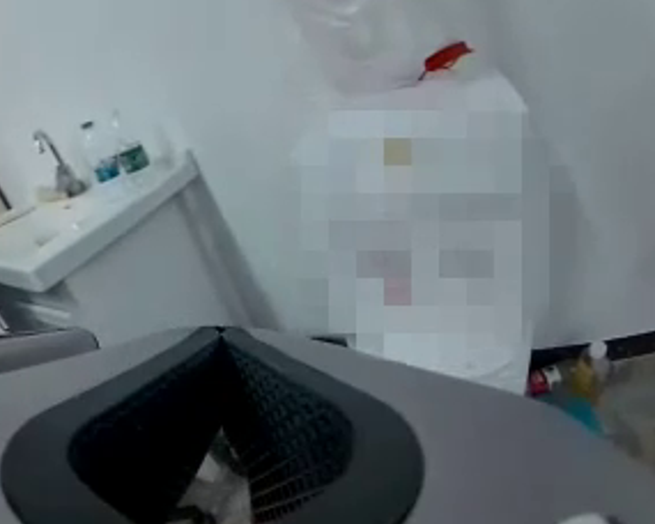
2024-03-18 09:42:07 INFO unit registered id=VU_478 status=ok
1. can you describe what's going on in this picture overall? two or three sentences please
it's a tilted view of a room with pale walls, with a dark gripper-like shape across the bottom. there's a sink with a tap and a couple of bottles on the left, and a white object with a pixelated area on the right. some assorted items sit on the floor at the far right.
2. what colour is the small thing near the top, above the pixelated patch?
red
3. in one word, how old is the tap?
unknown
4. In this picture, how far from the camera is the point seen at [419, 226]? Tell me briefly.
Around 488 mm.
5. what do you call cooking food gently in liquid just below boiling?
simmering
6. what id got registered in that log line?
VU_478
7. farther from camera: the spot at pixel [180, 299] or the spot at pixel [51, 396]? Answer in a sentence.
The spot at pixel [180, 299] is further.
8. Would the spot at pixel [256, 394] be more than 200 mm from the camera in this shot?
no
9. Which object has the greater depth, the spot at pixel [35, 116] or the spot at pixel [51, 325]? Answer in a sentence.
The spot at pixel [35, 116] is further away.
